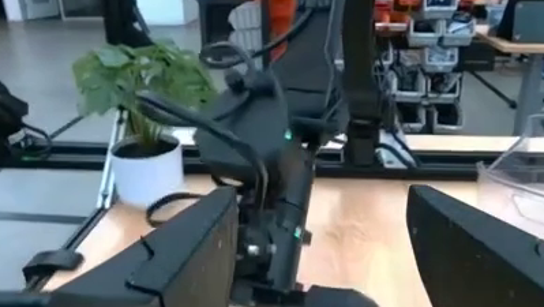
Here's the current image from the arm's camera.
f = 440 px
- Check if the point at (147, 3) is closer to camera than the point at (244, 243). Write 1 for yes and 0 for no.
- 0
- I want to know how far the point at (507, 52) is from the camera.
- 2.06 m
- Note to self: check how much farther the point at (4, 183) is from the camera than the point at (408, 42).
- 0.43 m
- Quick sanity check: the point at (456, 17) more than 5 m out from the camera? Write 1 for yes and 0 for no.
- 0
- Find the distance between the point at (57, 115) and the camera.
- 3.14 m
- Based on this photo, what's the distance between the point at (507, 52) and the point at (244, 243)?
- 2.17 m
